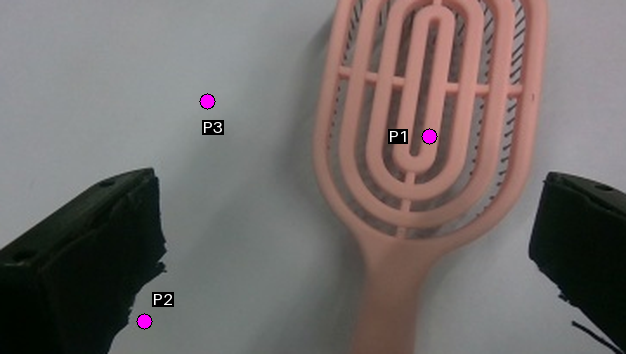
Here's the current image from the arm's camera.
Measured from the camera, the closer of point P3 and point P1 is point P1.
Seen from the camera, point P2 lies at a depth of one hundred seventy-six millimetres.
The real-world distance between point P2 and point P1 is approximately one hundred fifty-one millimetres.
